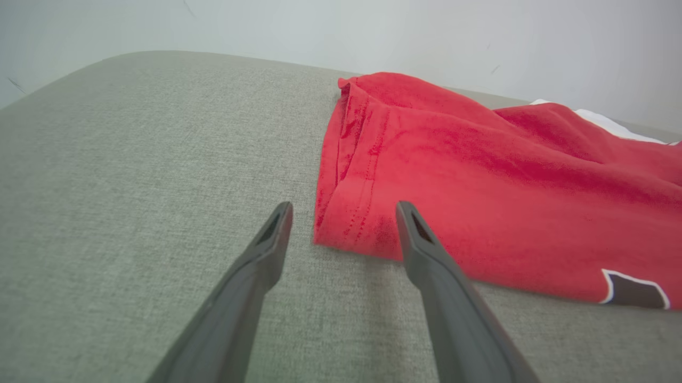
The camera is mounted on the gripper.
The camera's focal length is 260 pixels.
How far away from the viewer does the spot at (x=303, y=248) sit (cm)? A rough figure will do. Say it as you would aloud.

Thirteen centimetres.

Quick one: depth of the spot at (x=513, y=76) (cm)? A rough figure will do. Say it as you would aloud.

Forty-six centimetres.

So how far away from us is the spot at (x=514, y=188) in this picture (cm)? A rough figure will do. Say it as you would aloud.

Seventeen centimetres.

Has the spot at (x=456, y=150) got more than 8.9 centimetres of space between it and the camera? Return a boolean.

True

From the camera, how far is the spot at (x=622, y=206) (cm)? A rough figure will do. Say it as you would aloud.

Seventeen centimetres.

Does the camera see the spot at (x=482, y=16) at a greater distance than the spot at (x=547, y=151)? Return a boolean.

True

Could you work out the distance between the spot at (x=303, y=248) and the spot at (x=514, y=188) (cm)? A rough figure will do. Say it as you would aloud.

Fourteen centimetres.

